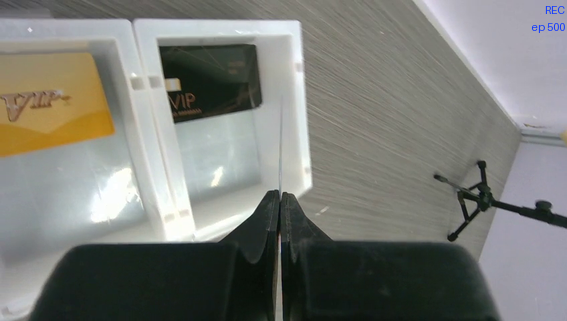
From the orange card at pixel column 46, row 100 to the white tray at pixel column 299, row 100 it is 173 millimetres.
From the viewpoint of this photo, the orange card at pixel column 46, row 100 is 177 millimetres away.
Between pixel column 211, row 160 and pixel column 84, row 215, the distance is 114 millimetres.
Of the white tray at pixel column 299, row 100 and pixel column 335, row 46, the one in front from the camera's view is the white tray at pixel column 299, row 100.
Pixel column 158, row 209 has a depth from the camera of 190 millimetres.
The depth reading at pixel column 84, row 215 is 231 millimetres.
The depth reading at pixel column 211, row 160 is 284 millimetres.
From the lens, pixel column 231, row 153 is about 296 millimetres away.
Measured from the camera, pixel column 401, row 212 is 512 millimetres away.
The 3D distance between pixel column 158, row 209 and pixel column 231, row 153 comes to 117 millimetres.
